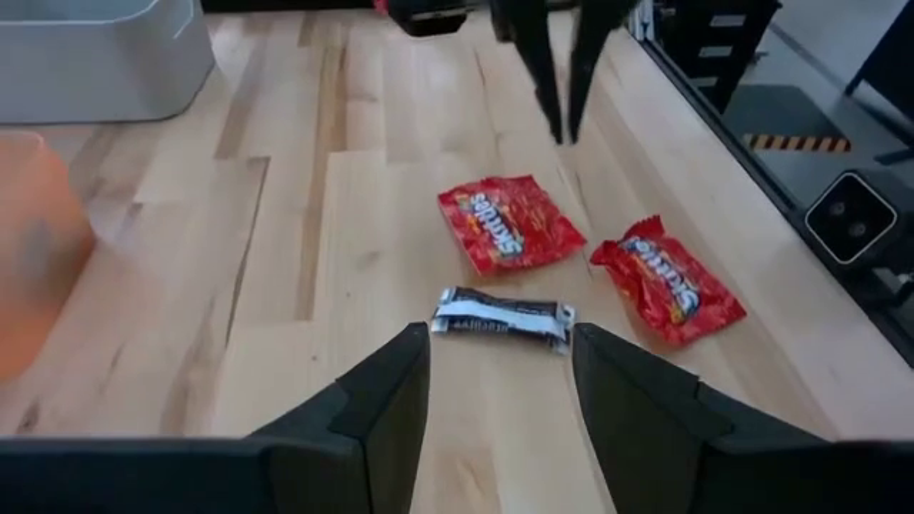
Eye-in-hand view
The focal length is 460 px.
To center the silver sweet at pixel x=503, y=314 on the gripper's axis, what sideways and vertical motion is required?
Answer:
Shift 1.2 centimeters right and 5.6 centimeters down.
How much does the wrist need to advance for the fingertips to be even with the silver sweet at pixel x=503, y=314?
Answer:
12.6 centimeters from the fingertips.
